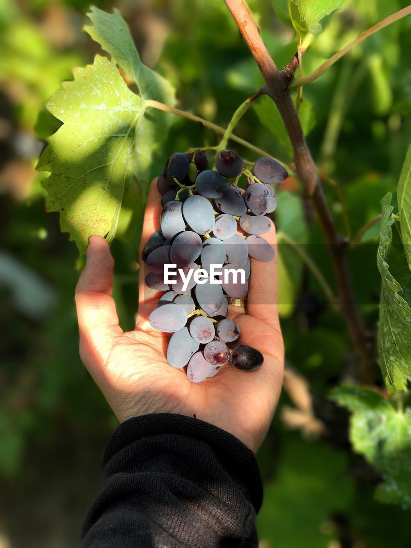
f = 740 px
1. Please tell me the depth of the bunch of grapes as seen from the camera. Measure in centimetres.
Estimated at 43.8 cm.
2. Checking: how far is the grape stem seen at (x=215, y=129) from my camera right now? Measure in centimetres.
That's 45.4 cm.
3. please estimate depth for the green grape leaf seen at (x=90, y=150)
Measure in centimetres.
The depth is 44.7 cm.
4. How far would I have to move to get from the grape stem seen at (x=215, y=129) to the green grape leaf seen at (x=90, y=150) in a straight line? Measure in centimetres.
Estimated: 7.8 cm.
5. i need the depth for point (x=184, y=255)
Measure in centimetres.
42.6 cm or so.
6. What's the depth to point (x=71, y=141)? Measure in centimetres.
It's 44.1 cm away.
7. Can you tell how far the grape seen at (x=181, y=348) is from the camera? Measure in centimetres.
43.9 cm or so.
